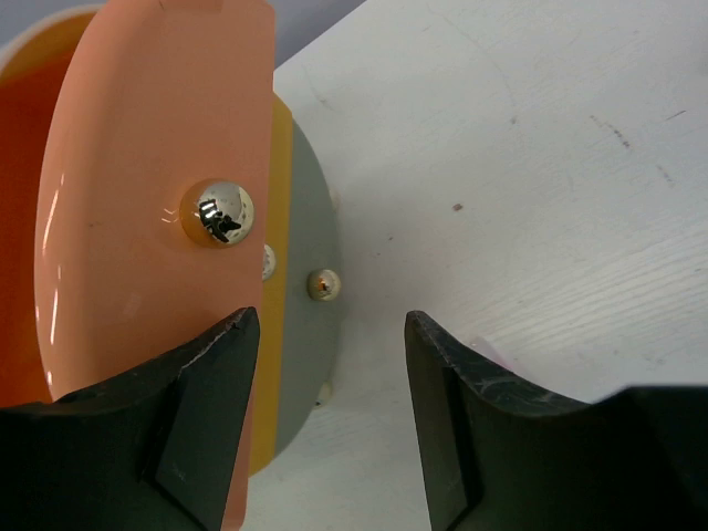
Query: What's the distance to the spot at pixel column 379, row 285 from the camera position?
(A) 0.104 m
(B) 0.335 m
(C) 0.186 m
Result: B
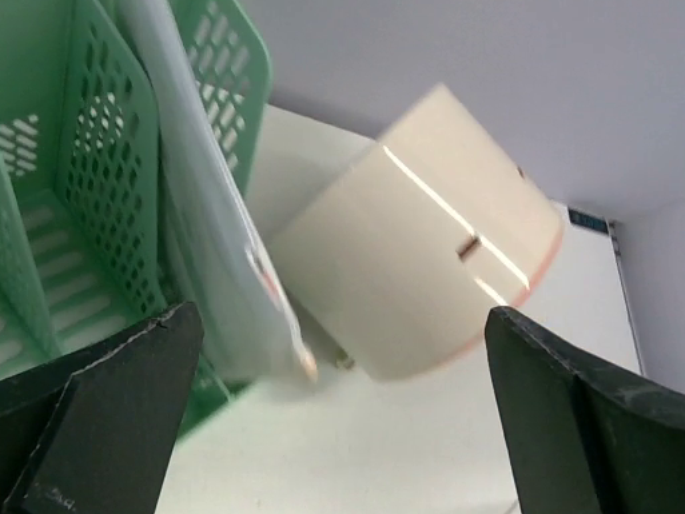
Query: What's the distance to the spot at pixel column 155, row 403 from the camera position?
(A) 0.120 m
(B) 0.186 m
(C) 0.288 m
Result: A
